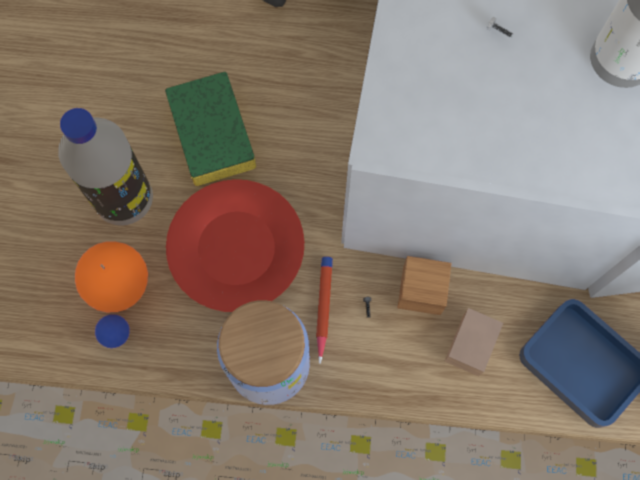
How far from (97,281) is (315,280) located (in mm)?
228

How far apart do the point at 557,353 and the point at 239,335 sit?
34.6 cm

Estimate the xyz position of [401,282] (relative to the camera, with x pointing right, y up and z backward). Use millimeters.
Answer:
(87, -45, -918)

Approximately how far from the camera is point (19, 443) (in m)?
1.749

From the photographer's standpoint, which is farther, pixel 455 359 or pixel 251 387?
pixel 455 359

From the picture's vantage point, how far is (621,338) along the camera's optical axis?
89.0 centimetres

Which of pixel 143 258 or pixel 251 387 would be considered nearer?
pixel 251 387

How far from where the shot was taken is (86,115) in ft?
2.543

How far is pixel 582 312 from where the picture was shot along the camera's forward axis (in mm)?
906

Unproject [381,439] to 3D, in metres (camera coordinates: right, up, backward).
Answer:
(0.125, -0.406, -1.753)

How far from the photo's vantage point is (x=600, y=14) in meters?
0.769

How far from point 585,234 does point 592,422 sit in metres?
0.219

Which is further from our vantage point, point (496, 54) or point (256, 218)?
point (256, 218)

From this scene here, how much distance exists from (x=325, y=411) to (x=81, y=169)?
0.345 meters

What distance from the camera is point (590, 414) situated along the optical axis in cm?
86.7

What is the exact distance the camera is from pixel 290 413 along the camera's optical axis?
176.8cm

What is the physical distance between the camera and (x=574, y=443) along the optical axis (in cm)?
175.2
